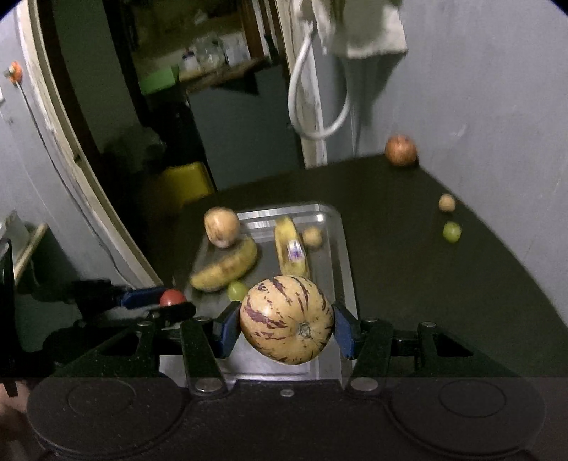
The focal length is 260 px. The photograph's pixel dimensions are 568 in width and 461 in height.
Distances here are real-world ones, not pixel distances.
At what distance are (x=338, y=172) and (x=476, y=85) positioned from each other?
1.002 feet

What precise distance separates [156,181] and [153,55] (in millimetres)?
961

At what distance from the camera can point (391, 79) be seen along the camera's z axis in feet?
1.474

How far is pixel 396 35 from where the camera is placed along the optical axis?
0.345 m

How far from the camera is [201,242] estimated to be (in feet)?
1.341

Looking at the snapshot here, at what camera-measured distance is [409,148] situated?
440 mm

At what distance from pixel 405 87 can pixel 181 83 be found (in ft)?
5.508

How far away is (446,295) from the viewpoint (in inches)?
10.72

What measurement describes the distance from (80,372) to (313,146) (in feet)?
2.703

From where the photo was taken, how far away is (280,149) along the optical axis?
1155 millimetres

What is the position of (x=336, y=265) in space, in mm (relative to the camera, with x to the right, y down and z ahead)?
(59, 25, 325)

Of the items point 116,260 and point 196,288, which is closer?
point 196,288

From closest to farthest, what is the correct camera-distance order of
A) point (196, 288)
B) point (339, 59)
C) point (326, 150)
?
point (196, 288) → point (339, 59) → point (326, 150)

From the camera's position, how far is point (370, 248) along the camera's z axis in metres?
0.347

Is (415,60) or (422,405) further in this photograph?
(415,60)

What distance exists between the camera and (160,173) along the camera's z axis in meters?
1.521

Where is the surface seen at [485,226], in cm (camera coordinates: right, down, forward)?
(31.0, -2.9, 33.4)
